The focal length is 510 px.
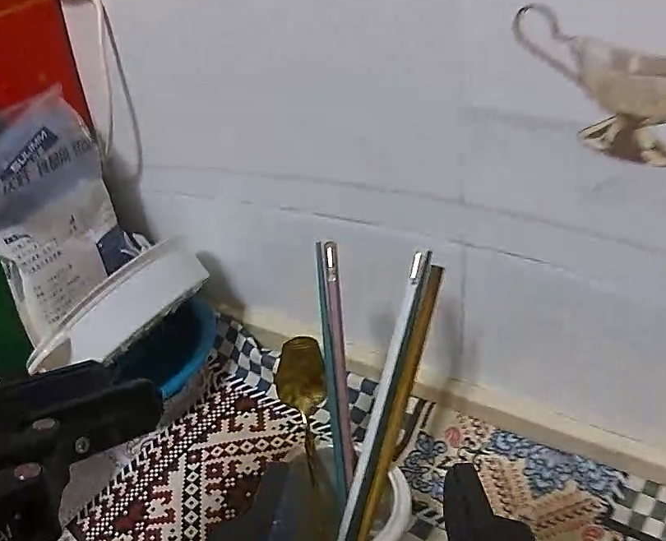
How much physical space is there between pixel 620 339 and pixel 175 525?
0.365 m

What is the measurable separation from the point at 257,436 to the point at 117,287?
18.1 cm

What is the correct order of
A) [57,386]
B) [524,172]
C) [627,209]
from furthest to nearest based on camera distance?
1. [524,172]
2. [627,209]
3. [57,386]

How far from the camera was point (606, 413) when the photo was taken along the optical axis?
32.3cm

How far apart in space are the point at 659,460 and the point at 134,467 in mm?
450

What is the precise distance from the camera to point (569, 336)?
1.035ft

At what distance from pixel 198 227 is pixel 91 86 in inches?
7.96

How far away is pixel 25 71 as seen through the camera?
435 millimetres

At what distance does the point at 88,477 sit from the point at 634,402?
467 mm

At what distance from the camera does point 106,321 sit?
1.187 ft

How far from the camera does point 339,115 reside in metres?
0.336

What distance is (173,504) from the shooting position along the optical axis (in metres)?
0.380

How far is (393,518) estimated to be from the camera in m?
0.253

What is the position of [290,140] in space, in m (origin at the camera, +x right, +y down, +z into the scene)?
(-0.032, -0.098, 0.372)

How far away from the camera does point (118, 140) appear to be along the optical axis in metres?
0.502

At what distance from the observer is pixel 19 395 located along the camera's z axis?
0.486ft

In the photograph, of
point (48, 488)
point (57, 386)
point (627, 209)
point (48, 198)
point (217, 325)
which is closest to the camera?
point (48, 488)

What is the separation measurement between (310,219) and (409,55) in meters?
0.162

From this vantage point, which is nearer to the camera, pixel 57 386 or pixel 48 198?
pixel 57 386

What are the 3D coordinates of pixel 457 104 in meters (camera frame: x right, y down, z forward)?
(0.071, -0.100, 0.283)

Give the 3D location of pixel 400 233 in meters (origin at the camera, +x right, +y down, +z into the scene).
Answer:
(0.048, -0.027, 0.359)

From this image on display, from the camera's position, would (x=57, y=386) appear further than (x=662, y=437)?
No

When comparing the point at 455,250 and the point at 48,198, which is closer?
the point at 455,250
